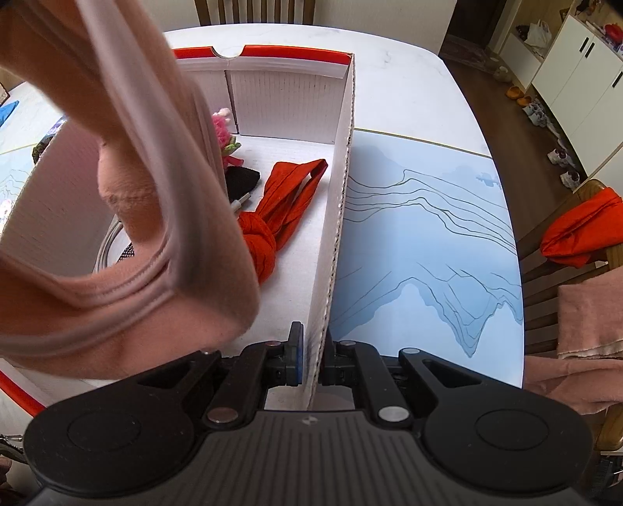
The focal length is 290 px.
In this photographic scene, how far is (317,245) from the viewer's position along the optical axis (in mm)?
217

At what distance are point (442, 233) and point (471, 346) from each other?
3.66 inches

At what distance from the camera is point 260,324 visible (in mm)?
194

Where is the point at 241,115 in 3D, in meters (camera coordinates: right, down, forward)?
(-0.069, -0.147, 0.232)

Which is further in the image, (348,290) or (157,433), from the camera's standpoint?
(348,290)

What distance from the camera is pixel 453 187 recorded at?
0.24 metres

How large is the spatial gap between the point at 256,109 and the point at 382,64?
236 mm

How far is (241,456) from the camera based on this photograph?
4.6 cm

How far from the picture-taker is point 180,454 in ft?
0.14

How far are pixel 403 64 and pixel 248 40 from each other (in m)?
0.27

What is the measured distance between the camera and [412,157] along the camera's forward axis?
0.821 feet

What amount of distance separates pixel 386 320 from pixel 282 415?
14.5 cm

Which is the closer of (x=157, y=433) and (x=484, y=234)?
(x=157, y=433)

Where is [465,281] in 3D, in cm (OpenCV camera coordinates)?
(11.6, 0.5, 20.2)

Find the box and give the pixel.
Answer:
(343,187)

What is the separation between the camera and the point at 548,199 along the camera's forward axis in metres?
1.26

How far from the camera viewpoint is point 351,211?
0.747 ft
